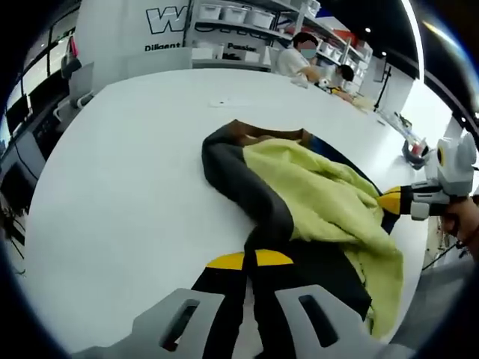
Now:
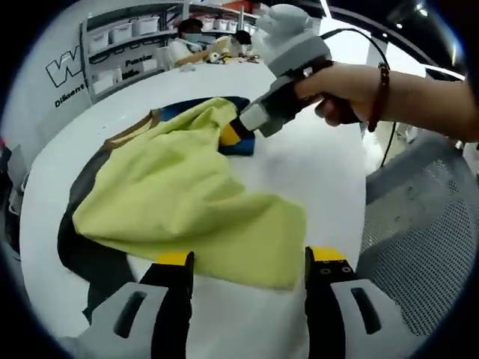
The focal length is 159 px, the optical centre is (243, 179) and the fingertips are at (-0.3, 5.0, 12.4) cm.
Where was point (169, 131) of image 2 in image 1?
[337, 176]
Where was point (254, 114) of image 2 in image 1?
[421, 208]
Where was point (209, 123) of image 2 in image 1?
[367, 188]
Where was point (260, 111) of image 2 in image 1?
[427, 210]
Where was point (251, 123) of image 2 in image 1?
[416, 213]
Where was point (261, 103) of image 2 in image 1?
[430, 205]
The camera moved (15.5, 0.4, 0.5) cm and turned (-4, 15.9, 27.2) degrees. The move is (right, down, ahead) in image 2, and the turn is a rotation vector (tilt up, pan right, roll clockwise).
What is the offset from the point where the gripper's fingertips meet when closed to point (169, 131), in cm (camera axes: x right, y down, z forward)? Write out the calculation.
Same point in image 1: (337, 176)
Lens distortion: too large to triangulate
Depth ≈ 21.9 cm
Right of the camera ≈ -11.4 cm
Down from the camera ≈ -7.4 cm
Offset = (right, down, depth) - fingertips = (-11.4, -7.4, 21.9) - (-0.3, 5.0, 12.4) = (-11.1, -12.4, 9.5) cm
If I closed now, would that point be between the fingertips? no
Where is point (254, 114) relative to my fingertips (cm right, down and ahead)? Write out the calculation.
Same point in image 1: (421, 208)
Lens distortion: too large to triangulate
Depth ≈ 16.0 cm
Right of the camera ≈ 1.2 cm
Down from the camera ≈ -7.0 cm
Offset = (right, down, depth) - fingertips = (1.2, -7.0, 16.0) - (-0.3, 5.0, 12.4) = (1.5, -12.0, 3.6) cm
If I closed now, would that point be between the fingertips? no
